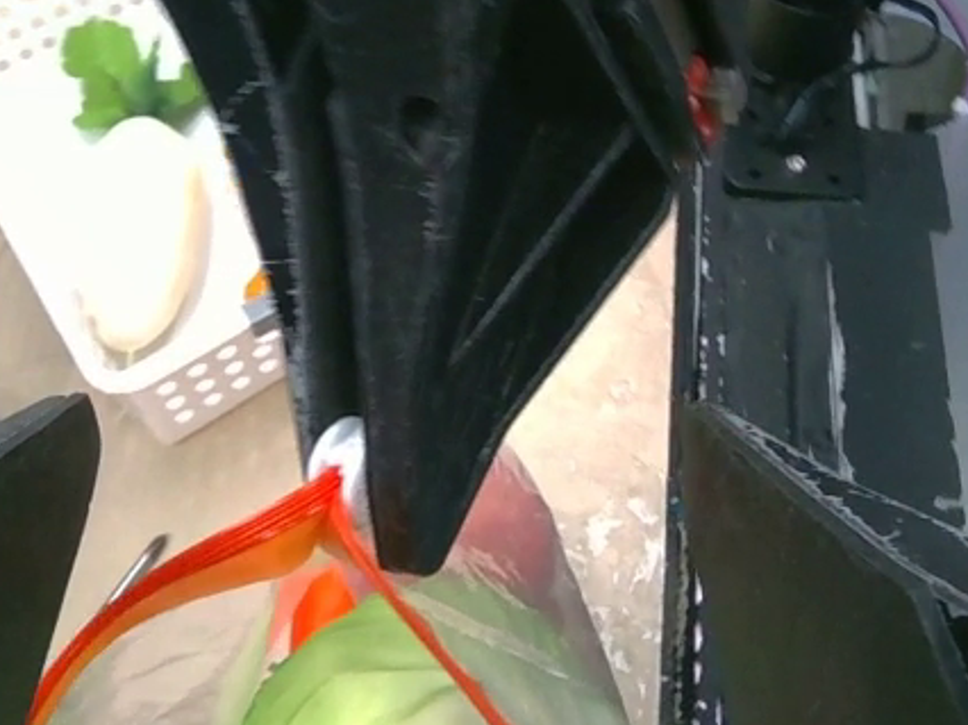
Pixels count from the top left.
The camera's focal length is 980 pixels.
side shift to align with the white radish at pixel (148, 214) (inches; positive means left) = 5.1
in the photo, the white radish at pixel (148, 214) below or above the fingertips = above
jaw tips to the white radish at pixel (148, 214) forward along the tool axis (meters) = 0.252
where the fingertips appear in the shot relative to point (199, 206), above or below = below
